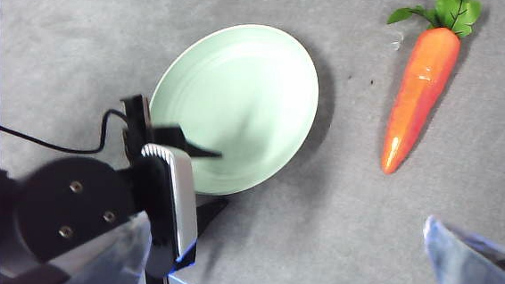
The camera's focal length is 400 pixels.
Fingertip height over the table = 23.5 cm
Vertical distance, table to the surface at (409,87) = 2.9 cm
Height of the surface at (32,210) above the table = 20.6 cm
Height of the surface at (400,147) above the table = 1.7 cm
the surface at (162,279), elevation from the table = 12.1 cm
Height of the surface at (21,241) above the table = 20.8 cm
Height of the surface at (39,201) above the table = 20.4 cm
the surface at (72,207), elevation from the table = 19.0 cm
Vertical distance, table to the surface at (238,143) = 0.0 cm
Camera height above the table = 36.2 cm
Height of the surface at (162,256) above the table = 13.7 cm
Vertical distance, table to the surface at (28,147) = 0.0 cm
